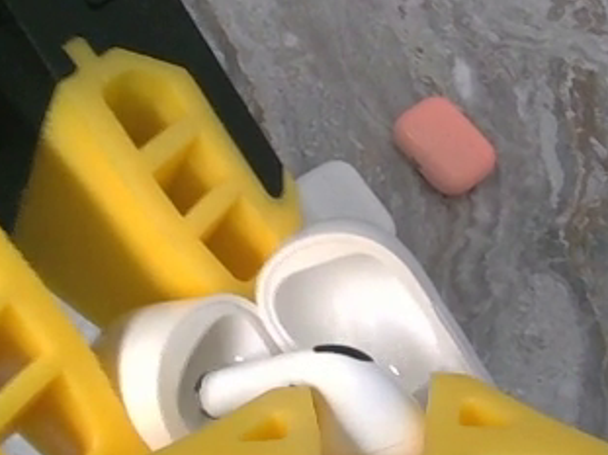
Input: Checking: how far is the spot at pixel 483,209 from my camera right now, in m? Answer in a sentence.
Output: The z-distance from the camera to the spot at pixel 483,209 is 0.444 metres.
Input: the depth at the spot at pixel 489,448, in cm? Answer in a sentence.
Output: The depth of the spot at pixel 489,448 is 7.6 centimetres.
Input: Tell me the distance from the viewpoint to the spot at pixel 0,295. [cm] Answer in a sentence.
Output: The distance between the lens and the spot at pixel 0,295 is 8.6 centimetres.
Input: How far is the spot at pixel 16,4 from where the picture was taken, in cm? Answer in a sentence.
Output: The spot at pixel 16,4 has a depth from the camera of 9.5 centimetres.
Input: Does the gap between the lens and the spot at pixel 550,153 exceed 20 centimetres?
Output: yes
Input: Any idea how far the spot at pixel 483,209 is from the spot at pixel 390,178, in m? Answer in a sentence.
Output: The real-world distance between the spot at pixel 483,209 and the spot at pixel 390,178 is approximately 0.058 metres.
